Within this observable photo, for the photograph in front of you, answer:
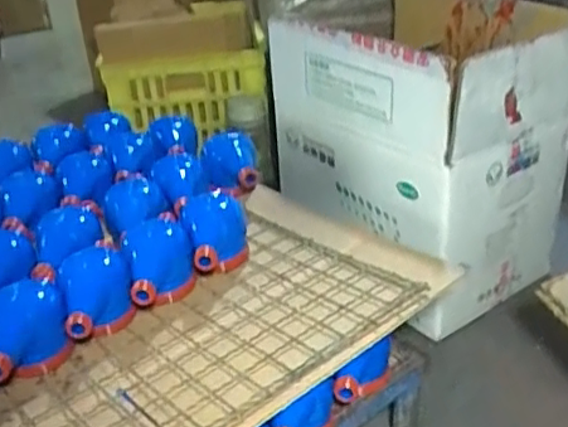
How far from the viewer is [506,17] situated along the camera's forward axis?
1.128m

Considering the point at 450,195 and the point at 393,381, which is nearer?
the point at 393,381

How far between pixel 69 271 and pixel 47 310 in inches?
2.03

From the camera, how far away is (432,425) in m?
0.943

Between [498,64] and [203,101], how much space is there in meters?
0.706

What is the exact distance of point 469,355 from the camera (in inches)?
41.73

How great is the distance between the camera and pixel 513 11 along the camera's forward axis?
1.107m

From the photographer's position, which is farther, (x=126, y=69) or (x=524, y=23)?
(x=126, y=69)

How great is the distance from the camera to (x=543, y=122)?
1011 mm

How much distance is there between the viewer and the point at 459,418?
961mm

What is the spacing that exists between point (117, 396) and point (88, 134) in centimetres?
53.7

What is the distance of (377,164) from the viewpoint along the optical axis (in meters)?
1.046

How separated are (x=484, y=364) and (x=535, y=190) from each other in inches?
10.84

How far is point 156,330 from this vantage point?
78.9 cm

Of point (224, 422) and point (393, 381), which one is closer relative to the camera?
point (224, 422)

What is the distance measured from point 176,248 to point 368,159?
13.95 inches

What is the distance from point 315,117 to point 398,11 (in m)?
0.359

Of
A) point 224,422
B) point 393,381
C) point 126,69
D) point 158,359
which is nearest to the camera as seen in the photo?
point 224,422

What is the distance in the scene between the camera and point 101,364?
2.459 ft

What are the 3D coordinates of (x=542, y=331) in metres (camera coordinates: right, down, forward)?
(0.403, 0.185, 1.093)

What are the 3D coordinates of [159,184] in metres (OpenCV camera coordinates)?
(-0.172, -0.040, 0.964)

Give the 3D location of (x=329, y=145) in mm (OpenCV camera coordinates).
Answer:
(72, -108, 1113)

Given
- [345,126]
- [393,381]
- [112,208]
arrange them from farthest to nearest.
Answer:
[345,126] > [112,208] > [393,381]
